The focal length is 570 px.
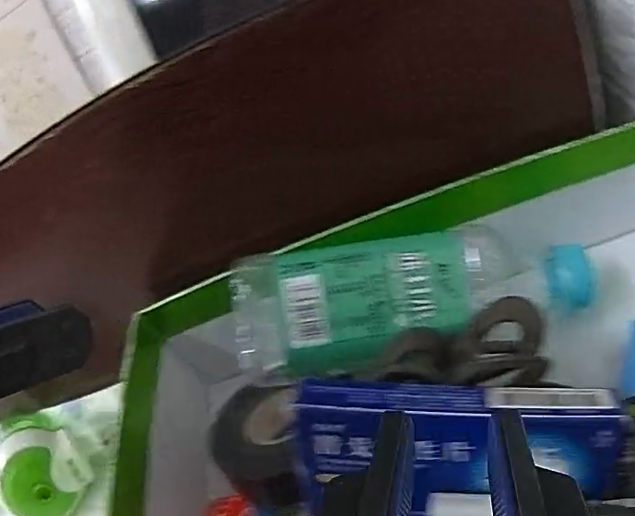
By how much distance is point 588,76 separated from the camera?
0.22m

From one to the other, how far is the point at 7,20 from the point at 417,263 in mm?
740

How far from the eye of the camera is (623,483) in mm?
155

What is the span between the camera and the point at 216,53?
0.21 meters

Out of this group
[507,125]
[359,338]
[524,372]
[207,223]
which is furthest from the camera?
[207,223]

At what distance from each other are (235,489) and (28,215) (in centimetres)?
16.1

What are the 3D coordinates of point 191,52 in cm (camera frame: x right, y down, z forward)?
(-5.3, -8.0, 21.2)

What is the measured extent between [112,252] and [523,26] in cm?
21.2

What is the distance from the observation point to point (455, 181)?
239 millimetres

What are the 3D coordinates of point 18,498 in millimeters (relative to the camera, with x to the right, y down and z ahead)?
(-176, 128, 269)

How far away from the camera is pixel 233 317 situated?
0.930 ft

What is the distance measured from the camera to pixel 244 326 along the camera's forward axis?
0.22 meters

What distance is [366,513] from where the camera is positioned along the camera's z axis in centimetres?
8.2

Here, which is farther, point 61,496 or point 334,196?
point 61,496

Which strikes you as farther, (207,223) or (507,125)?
(207,223)

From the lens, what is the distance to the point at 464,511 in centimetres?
15.6

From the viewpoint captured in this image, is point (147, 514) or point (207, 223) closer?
point (147, 514)

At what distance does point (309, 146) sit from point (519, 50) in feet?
0.32

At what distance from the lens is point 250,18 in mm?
206

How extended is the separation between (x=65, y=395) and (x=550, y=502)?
329mm

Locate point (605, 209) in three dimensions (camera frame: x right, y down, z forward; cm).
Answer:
(13.7, -2.5, 24.7)

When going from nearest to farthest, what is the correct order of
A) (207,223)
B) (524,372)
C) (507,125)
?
(524,372) < (507,125) < (207,223)
